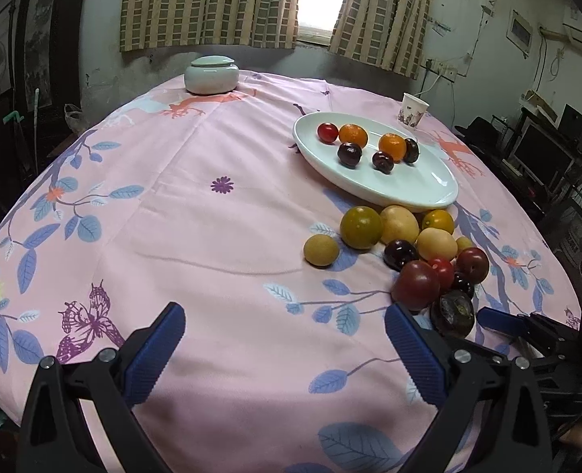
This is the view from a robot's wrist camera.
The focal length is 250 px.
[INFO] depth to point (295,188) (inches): 10.8
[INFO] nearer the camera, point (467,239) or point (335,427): point (335,427)
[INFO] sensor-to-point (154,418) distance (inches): 3.7
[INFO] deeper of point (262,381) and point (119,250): point (119,250)
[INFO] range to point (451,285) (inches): 7.3
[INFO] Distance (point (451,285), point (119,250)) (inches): 11.5
